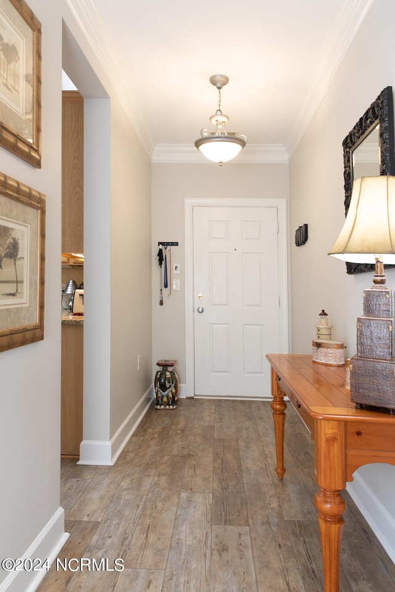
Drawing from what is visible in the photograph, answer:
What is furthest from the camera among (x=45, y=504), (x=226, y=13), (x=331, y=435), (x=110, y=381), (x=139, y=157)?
(x=139, y=157)

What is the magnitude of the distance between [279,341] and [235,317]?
1.71ft

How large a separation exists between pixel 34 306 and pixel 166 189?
278 cm

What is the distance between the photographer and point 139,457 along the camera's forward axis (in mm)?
2457

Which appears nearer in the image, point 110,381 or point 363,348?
point 363,348

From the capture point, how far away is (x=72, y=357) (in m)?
2.48

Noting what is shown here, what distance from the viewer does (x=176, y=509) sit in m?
1.87

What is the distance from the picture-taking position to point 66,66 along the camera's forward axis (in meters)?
2.10

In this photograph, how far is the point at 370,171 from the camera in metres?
1.78

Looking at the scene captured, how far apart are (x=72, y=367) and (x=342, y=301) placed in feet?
5.91

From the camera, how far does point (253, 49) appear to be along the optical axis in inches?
90.8

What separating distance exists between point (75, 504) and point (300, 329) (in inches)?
91.9

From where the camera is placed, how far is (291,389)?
1477mm

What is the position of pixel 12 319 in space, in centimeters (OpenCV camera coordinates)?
(-63, 8, 125)

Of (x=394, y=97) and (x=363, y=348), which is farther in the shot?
(x=394, y=97)

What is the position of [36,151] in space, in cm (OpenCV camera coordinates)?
(-61, -55, 139)

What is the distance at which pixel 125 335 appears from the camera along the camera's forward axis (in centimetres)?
280

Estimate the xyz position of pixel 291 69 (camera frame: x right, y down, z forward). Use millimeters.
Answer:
(643, -1550, 2512)

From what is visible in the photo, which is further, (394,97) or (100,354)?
(100,354)

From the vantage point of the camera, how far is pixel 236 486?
2092 millimetres

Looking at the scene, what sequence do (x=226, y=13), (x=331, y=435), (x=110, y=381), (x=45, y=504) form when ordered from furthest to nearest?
(x=110, y=381) > (x=226, y=13) > (x=45, y=504) > (x=331, y=435)

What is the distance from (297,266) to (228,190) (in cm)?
109

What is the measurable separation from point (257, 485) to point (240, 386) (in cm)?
177
